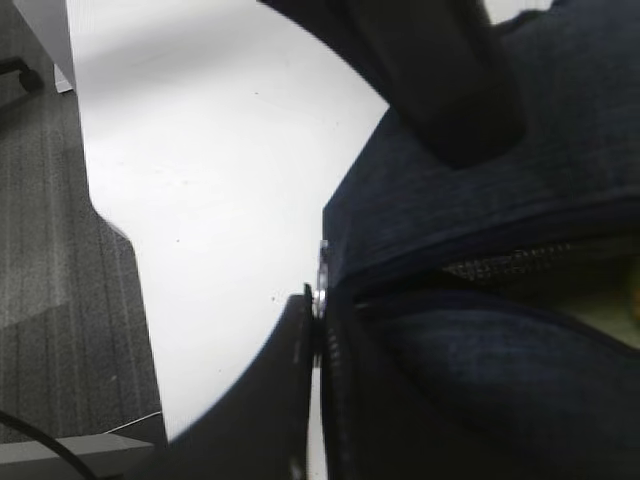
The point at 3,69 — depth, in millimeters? 1539 mm
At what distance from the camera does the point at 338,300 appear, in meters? 0.110 m
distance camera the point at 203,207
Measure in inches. 14.2 in
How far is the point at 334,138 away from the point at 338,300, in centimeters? 28.3 cm
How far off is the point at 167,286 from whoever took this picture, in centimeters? 32.8 cm
